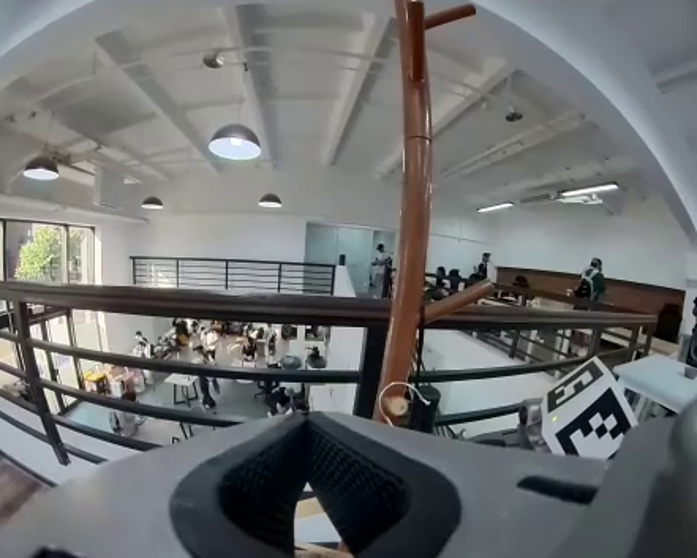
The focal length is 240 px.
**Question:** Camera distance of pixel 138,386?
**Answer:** 375.0 centimeters

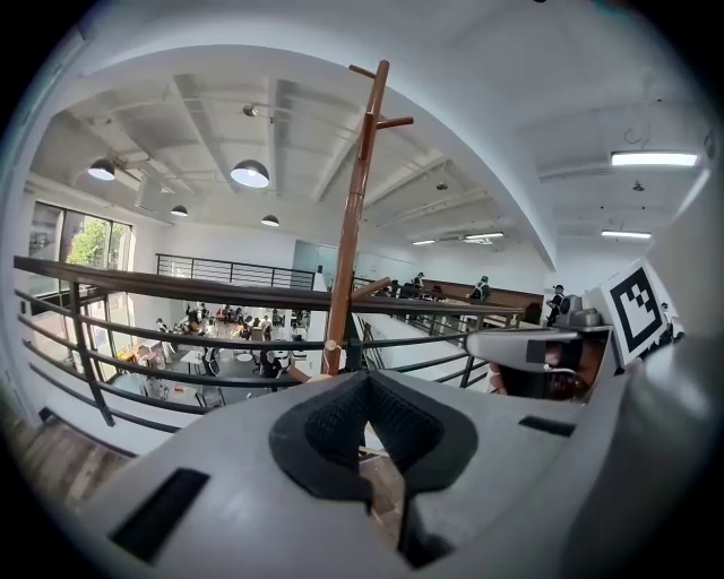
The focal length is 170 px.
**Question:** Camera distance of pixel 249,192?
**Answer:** 442.9 centimeters

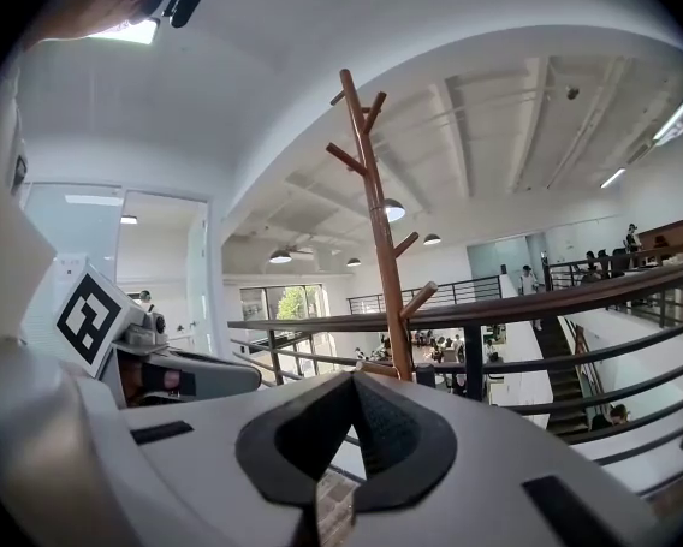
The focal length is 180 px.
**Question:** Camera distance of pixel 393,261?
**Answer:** 31.5 centimeters

